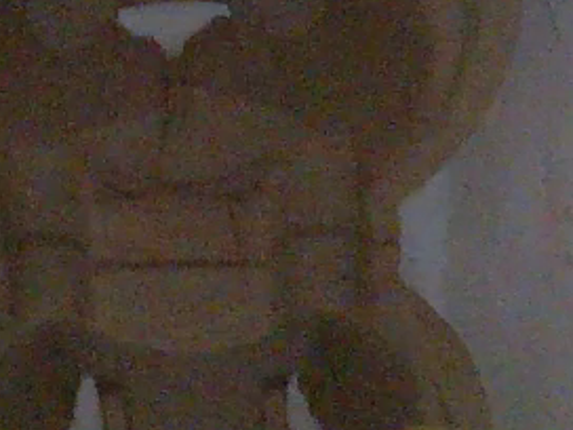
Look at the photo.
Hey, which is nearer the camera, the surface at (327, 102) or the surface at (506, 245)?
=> I'd say the surface at (327, 102).
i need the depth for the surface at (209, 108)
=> It's roughly 14.5 centimetres from the lens.
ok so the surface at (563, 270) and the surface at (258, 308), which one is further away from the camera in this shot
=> That would be the surface at (563, 270).
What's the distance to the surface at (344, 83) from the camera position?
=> The surface at (344, 83) sits about 14.5 centimetres away.
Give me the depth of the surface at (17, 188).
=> Approximately 13.2 centimetres.
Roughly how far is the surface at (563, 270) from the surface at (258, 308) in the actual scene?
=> 8.5 centimetres or so.
